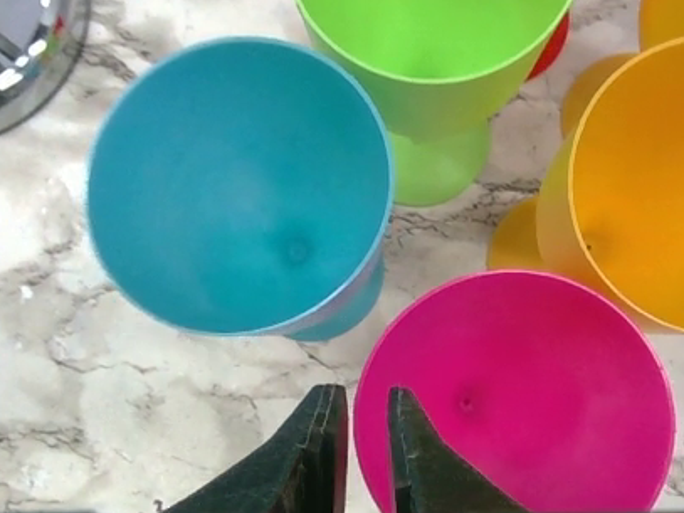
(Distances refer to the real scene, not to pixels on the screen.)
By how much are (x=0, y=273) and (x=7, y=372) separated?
0.05 metres

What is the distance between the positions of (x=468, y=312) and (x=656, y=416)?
62 mm

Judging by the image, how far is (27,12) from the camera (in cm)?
35.7

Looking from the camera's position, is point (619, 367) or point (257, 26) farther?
point (257, 26)

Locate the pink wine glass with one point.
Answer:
(518, 397)

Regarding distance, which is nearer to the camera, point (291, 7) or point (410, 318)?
point (410, 318)

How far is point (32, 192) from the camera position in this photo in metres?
0.36

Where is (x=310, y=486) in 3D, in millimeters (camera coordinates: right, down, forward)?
(-4, 32, 90)

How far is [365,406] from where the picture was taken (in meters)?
0.18

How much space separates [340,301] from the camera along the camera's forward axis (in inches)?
7.31

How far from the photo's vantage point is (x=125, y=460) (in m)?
0.34

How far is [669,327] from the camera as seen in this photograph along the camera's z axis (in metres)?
0.17

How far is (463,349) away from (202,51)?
128mm

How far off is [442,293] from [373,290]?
0.502 feet

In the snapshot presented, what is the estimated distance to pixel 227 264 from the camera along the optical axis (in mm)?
256

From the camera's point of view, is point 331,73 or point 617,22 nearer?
point 331,73

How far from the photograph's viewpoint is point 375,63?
0.27 meters

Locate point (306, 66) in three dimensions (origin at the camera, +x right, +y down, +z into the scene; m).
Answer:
(-0.010, -0.053, 0.190)
